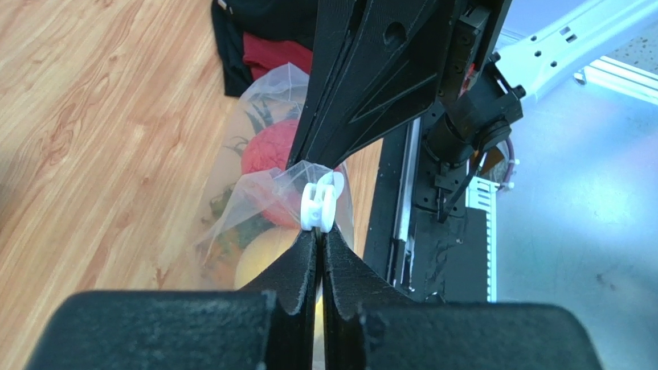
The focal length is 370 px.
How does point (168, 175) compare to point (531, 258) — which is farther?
point (531, 258)

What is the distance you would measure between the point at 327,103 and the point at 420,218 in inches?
13.56

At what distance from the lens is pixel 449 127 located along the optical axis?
45.5 cm

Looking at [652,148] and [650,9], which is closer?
[650,9]

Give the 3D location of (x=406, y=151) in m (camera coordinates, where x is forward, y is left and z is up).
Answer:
(0.511, -0.106, 0.047)

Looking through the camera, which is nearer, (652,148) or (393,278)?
(393,278)

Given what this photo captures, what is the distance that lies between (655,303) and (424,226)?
1.085ft

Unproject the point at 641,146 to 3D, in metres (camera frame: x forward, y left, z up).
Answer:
(0.627, -0.527, 0.066)

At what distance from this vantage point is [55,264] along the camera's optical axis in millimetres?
351

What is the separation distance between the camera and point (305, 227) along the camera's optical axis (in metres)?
0.130

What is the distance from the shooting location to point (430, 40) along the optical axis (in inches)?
5.76

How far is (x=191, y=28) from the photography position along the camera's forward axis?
51.4cm

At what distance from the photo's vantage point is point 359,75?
14.2 centimetres

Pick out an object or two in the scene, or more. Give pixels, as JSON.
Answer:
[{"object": "red berry", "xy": [268, 155]}]

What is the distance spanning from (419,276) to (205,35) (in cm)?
43.2

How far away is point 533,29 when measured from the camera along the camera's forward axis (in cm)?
67.3

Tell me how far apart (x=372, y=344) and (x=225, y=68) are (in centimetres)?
49.2

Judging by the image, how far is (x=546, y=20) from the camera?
2.146 ft
